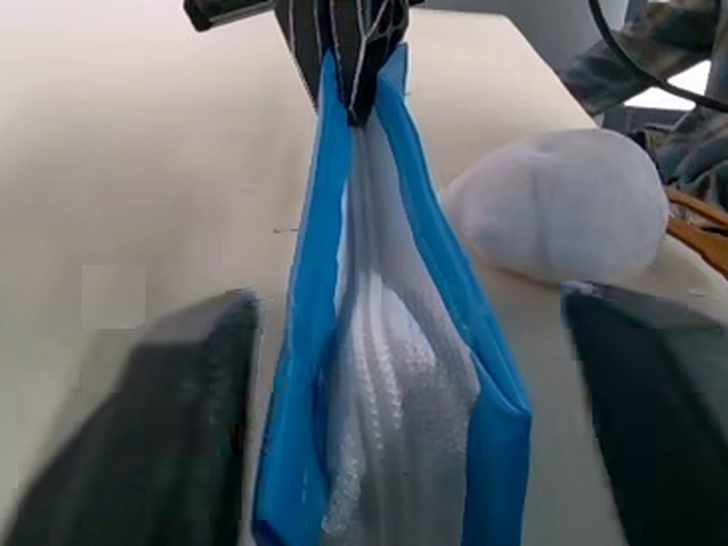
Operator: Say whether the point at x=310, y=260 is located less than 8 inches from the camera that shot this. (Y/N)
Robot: Y
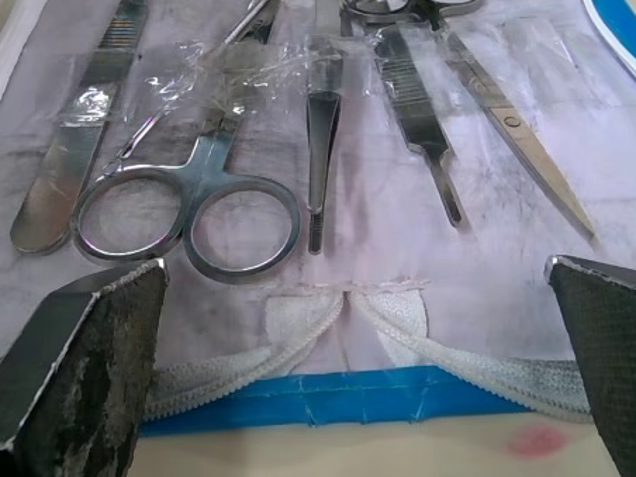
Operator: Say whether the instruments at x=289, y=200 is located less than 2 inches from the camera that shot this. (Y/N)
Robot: N
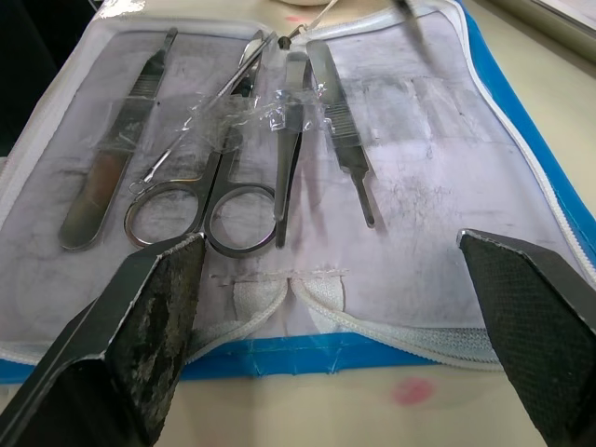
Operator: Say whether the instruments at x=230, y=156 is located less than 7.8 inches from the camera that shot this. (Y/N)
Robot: Y
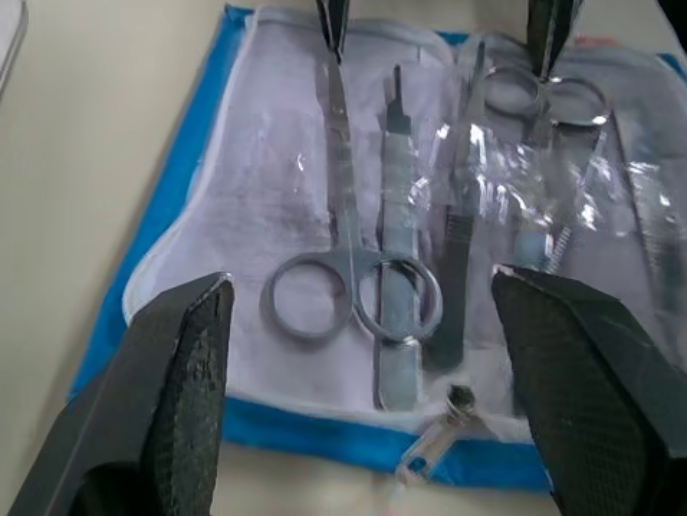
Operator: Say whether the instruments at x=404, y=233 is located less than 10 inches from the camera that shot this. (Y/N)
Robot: Y
